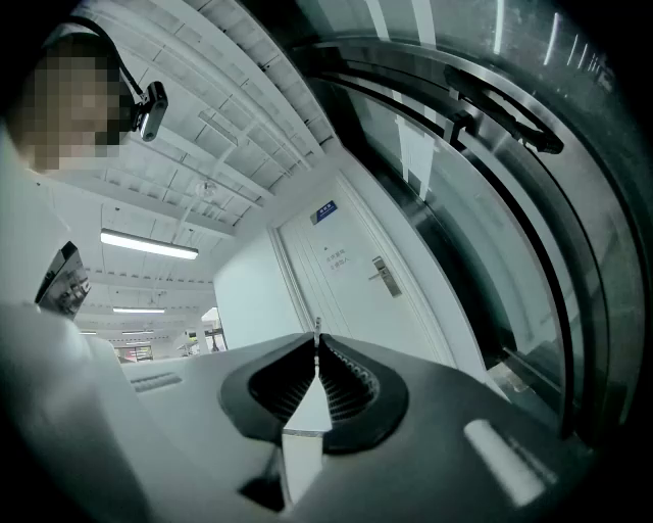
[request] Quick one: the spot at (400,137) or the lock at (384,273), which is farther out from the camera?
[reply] The lock at (384,273) is further.
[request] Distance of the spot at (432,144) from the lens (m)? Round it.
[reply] 0.47 meters or so.
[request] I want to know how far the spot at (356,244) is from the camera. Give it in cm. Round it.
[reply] It's about 129 centimeters away.
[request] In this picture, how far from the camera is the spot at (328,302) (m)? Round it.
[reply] Its depth is about 1.35 meters.
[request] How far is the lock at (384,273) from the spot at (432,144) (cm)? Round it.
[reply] They're about 90 centimeters apart.
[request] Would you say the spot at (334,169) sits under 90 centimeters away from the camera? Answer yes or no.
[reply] No.
